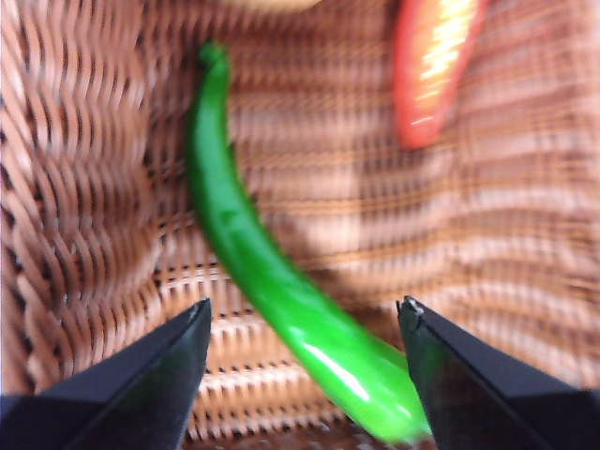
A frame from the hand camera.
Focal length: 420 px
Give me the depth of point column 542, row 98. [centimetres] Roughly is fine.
About 16 centimetres.

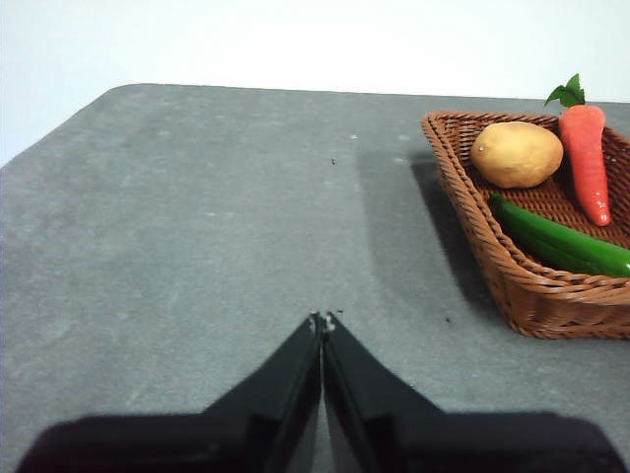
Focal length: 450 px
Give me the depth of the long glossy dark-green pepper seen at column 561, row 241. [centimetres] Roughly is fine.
About 32 centimetres.

